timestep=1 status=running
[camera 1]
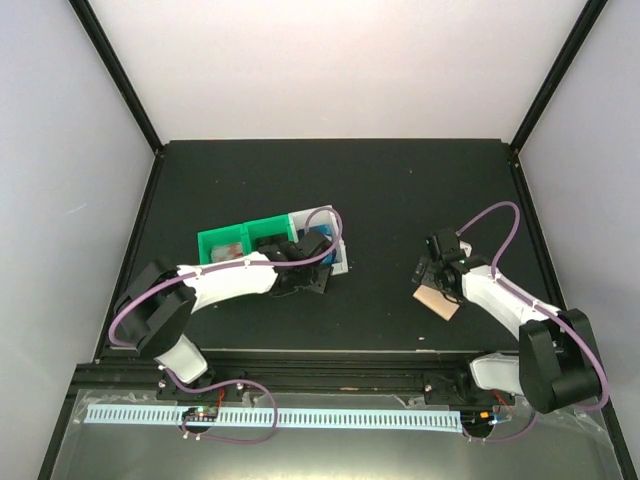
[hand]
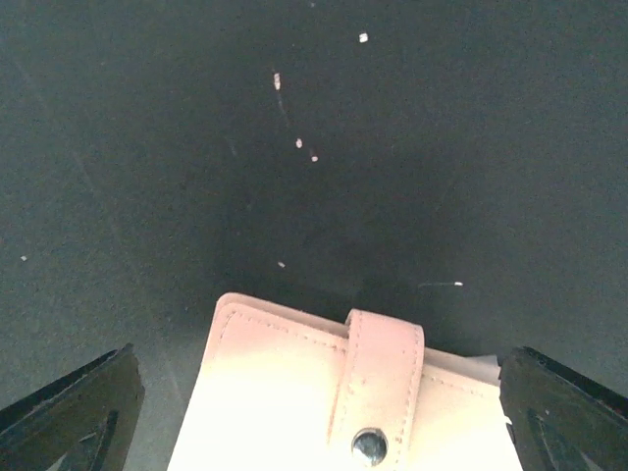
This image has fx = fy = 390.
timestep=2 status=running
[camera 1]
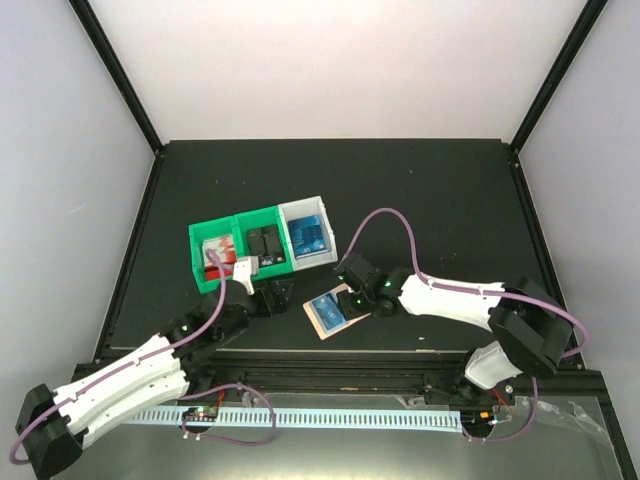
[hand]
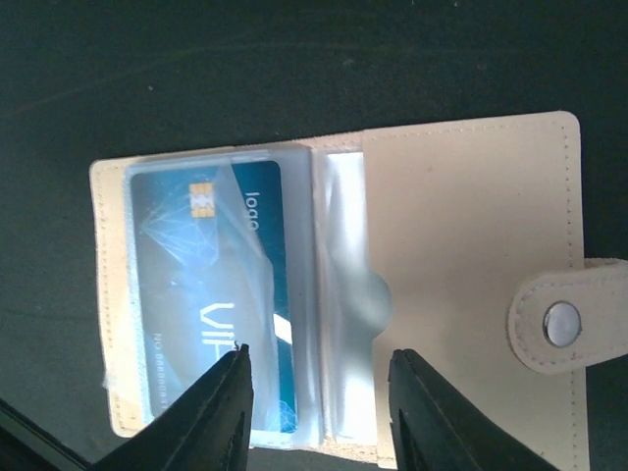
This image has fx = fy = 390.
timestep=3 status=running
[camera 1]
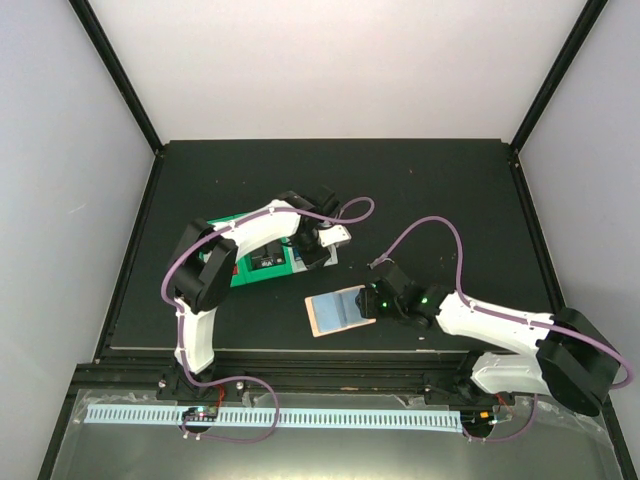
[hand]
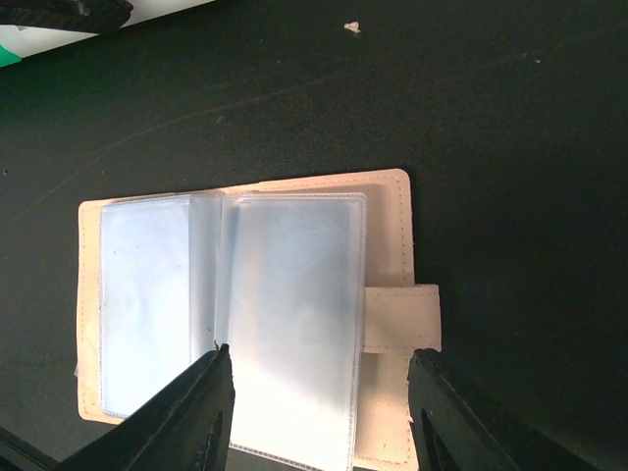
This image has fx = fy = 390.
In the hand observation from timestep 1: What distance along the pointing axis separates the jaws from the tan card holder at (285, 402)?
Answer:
0.7 cm.
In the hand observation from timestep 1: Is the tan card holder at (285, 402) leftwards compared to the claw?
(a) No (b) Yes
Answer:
b
